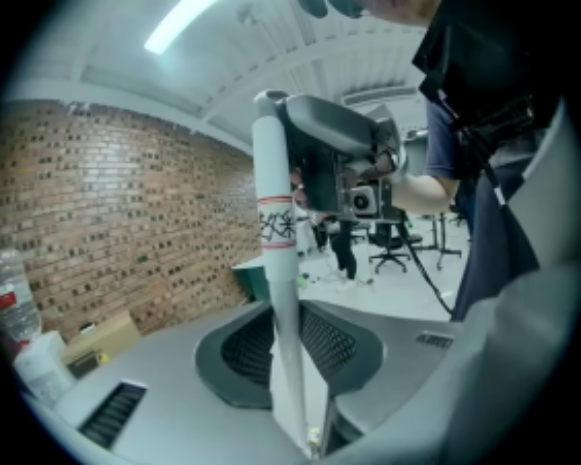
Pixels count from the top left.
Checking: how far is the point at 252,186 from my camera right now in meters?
Roughly 2.42 m.
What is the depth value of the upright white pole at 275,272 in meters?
Roughly 0.09 m.
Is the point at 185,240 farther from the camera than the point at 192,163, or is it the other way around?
The point at 192,163.
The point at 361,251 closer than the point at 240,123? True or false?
False.
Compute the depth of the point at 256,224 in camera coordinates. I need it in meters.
Roughly 2.29 m.
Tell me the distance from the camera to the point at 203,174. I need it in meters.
Roughly 1.47 m.
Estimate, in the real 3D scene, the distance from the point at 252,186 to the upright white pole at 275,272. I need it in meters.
Roughly 2.52 m.
